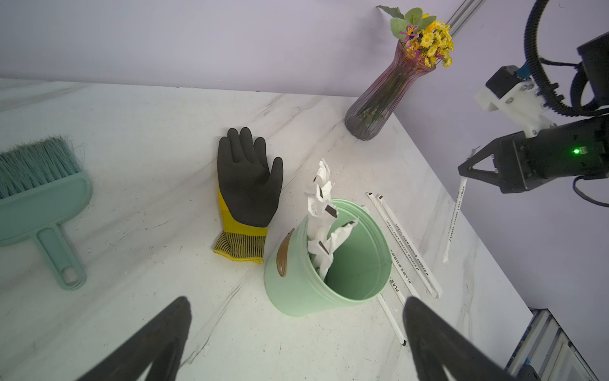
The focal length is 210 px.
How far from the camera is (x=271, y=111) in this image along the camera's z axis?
0.51 metres

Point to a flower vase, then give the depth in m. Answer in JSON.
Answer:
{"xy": [383, 99], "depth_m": 0.515}

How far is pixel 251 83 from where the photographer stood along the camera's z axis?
1.719ft

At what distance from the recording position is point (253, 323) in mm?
292

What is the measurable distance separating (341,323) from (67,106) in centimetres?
53.2

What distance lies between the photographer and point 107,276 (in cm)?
25.7

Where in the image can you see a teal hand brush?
(43, 184)

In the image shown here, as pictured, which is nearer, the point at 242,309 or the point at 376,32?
the point at 242,309

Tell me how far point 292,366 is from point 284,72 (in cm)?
55.6

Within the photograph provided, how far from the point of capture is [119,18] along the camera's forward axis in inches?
13.17

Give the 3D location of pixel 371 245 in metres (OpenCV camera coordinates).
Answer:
(0.088, 0.066, 0.262)

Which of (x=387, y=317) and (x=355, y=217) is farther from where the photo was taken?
(x=387, y=317)

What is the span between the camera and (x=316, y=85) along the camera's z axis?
614 millimetres

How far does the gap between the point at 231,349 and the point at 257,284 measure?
0.08 m

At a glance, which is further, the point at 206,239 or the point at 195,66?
the point at 195,66

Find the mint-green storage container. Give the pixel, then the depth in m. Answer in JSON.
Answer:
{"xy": [297, 294], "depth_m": 0.240}

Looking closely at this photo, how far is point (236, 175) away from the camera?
367mm

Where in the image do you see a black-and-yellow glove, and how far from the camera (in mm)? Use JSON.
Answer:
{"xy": [246, 184], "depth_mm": 369}

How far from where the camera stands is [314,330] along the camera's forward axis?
1.042 feet

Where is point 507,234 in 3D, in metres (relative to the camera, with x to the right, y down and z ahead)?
(0.580, 0.122, 0.593)

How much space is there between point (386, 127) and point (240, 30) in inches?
19.20
